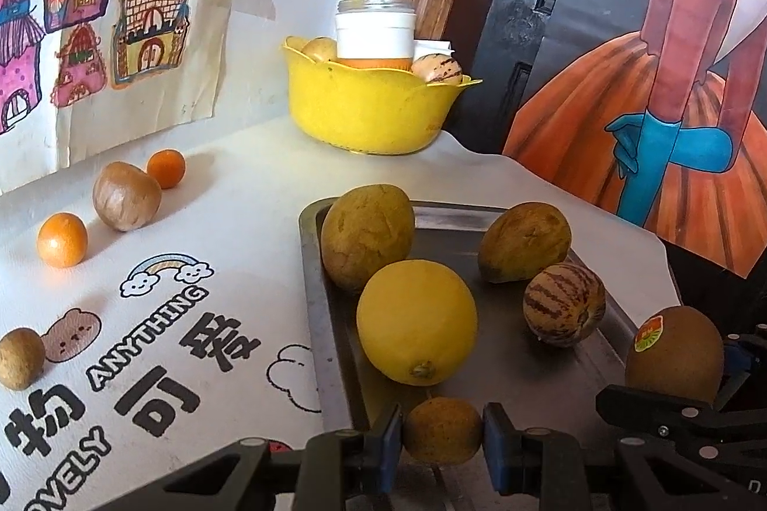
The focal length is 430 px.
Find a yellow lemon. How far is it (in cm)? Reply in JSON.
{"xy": [416, 312], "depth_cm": 18.2}
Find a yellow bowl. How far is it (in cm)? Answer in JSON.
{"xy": [380, 111], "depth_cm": 37.4}
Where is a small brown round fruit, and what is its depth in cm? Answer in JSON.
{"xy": [127, 195], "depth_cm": 21.1}
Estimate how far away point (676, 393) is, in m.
0.169
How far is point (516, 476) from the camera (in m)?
0.102
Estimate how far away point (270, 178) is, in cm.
33.8
